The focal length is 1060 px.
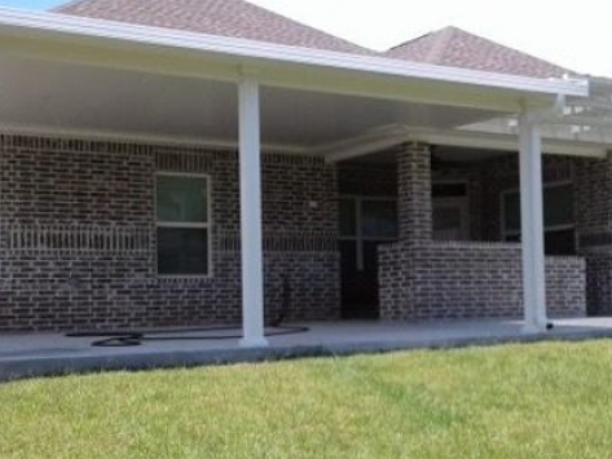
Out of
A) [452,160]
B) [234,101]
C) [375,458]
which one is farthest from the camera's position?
[452,160]

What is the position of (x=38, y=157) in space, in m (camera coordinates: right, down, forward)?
(-3.59, -0.97, 14.29)

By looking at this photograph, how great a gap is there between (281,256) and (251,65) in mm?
5956

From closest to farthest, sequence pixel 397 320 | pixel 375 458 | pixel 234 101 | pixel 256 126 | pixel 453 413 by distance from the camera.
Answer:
1. pixel 375 458
2. pixel 453 413
3. pixel 256 126
4. pixel 234 101
5. pixel 397 320

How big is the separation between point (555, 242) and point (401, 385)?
10.3 m

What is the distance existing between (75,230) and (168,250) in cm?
143

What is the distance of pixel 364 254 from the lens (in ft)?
58.1

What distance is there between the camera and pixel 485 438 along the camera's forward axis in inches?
250

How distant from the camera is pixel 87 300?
566 inches

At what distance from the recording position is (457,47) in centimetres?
1479

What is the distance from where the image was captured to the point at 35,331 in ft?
45.5

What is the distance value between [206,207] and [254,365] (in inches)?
251

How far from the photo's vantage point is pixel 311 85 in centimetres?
1106

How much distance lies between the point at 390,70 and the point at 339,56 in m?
0.62

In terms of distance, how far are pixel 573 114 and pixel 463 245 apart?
9.27 feet

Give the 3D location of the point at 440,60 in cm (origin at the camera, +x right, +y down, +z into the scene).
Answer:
(172, -217, 1355)

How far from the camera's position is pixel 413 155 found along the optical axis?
1534 centimetres

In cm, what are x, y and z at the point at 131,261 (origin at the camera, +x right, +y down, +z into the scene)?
(-243, 45, 1475)

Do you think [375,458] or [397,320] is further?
[397,320]

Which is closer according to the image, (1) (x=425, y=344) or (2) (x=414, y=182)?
(1) (x=425, y=344)

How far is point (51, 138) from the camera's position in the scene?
14372 mm

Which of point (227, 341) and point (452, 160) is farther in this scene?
point (452, 160)

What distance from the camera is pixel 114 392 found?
7.88m
